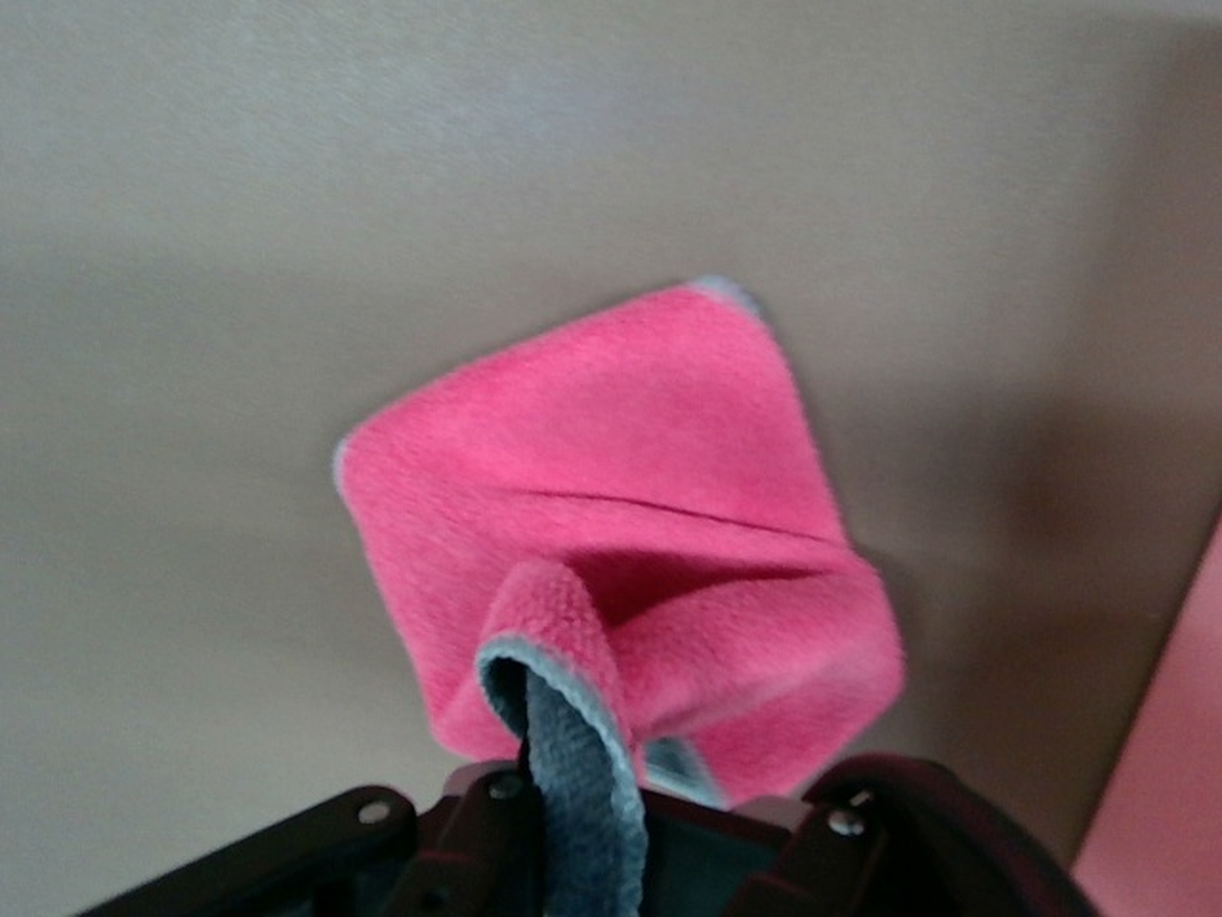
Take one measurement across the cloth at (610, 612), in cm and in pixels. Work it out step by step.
Real size ≈ 13.3 cm
Opposite edges: (422, 693), (836, 515)
Size in the image = √((836 − 422)² + (693 − 515)²) = 451 px
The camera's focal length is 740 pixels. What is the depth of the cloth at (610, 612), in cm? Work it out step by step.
Depth = focal length × real size / size in the image = 740 × 13.3 / 451 = 21.8 cm
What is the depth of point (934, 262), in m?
0.184
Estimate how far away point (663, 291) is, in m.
0.191
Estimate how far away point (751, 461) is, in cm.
19.7
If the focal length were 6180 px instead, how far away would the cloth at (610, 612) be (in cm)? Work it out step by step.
Depth = focal length × real size / size in the image = 6180 × 13.3 / 451 = 182.2 cm
